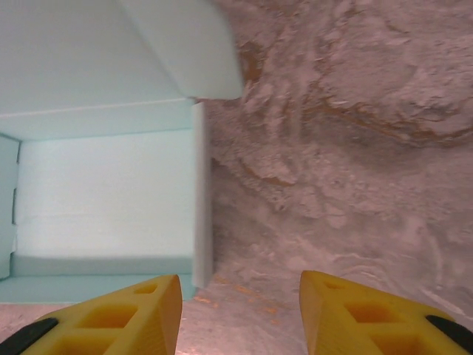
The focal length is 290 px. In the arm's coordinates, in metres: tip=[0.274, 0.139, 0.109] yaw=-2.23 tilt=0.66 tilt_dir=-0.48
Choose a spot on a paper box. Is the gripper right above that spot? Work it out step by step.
Paper box: at (104, 192)
Where the gripper would land: (260, 262)
Error right in the picture: about -0.107 m
Error up in the picture: about 0.048 m
Picture right, in the arm's axes = (cos(yaw), sin(yaw)) = (cos(-2.23), sin(-2.23)) = (-0.612, -0.790)
Picture up, in the arm's axes = (-sin(yaw), cos(yaw)) = (0.790, -0.612)
Move = error right * picture right + error up * picture up = -0.107 * (-0.612, -0.790) + 0.048 * (0.790, -0.612) = (0.103, 0.055) m
Goal = tip + move = (0.274, 0.139) + (0.103, 0.055) = (0.377, 0.194) m
Distance to move = sqrt(0.103^2 + 0.055^2) = 0.117 m
Lined up (within 0.02 m)? 0.117 >= 0.02, so no
